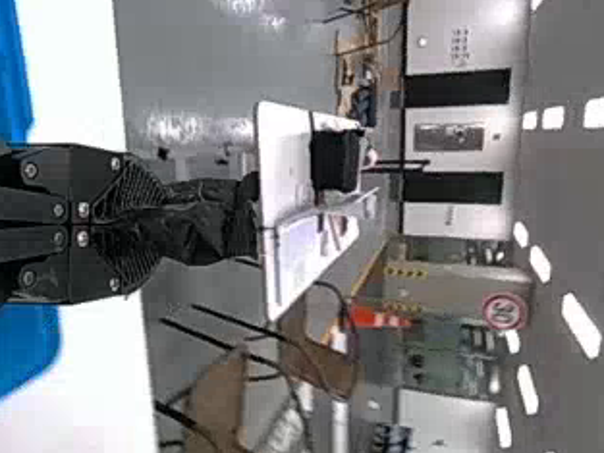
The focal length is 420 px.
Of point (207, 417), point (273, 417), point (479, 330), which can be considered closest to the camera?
point (207, 417)

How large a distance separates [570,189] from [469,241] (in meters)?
4.37

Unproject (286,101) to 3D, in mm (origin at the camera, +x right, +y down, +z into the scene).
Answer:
(-118, -941, 3121)

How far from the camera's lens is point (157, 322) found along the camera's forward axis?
1.79 metres

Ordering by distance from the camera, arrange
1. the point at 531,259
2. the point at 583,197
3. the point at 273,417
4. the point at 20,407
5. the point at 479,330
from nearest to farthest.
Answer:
the point at 20,407 → the point at 273,417 → the point at 583,197 → the point at 531,259 → the point at 479,330

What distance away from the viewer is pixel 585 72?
16.949 ft

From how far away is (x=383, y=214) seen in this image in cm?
878.1

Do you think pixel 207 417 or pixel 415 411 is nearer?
pixel 207 417

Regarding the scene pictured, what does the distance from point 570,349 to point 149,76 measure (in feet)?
18.64

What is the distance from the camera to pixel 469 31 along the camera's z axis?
9.08 metres

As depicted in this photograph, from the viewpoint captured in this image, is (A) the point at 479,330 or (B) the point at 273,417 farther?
(A) the point at 479,330

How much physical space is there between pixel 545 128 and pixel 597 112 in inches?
100.28

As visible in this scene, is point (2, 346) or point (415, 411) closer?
point (2, 346)

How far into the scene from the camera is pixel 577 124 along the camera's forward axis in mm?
5338

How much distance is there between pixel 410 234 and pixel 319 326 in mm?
6212

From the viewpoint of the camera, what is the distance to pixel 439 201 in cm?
994.3

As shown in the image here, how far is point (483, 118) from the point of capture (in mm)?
9402

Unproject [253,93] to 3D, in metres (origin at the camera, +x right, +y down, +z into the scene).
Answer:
(-0.305, -0.837, 2.612)

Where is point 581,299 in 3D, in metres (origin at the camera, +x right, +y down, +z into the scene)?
(3.257, 0.857, 4.868)

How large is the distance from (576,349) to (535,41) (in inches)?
241.70

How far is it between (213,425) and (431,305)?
7.12m

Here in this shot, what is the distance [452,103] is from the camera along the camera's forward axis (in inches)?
376.78

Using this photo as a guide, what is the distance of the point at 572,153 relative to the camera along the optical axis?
551.6cm
